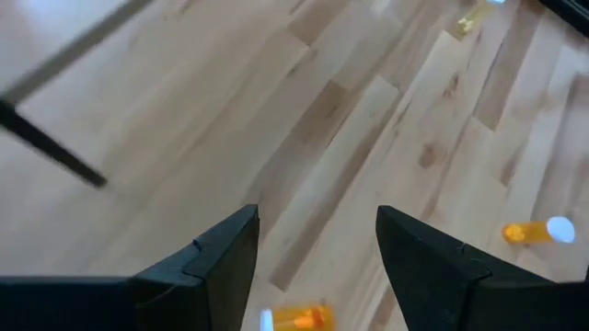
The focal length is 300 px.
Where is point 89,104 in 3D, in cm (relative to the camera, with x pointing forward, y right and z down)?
(28.8, -20.2, -6.2)

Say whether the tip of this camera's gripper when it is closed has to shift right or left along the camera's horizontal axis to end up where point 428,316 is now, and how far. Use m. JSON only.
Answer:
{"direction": "right", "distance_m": 0.024}

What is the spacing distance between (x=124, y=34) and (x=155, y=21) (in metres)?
0.04

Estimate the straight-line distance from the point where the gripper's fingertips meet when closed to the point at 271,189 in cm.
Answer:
20.2

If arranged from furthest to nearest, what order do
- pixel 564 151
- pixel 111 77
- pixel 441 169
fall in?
pixel 564 151 > pixel 441 169 > pixel 111 77

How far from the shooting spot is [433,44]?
42.5cm

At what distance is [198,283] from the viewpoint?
2.17 inches

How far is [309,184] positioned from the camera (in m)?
0.32

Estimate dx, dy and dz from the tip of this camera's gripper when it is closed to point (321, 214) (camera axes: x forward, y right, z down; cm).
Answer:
(20.4, 1.6, 3.0)

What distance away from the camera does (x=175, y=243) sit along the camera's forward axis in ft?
0.90

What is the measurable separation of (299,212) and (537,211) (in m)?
0.32

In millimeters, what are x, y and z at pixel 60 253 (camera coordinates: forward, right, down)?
(250, -200, 72)

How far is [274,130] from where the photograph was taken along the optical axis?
32.8 centimetres

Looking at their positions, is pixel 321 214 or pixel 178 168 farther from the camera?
pixel 321 214

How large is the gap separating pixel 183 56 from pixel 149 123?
0.283ft

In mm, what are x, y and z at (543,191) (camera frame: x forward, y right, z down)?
(396, 332, 32)

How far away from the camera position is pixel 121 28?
0.32m

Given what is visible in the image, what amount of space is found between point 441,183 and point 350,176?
0.391 feet

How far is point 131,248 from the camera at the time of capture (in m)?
0.26

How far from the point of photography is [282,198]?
30.9 cm

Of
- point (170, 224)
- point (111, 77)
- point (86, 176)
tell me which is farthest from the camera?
point (111, 77)

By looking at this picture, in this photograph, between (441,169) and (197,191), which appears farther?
(441,169)

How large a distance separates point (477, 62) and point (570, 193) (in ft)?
0.73

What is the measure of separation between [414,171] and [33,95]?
1.324ft

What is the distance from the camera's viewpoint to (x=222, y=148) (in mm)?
308

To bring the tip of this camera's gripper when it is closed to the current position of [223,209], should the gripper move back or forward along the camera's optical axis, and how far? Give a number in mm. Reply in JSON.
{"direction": "forward", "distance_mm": 182}

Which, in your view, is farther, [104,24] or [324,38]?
[324,38]
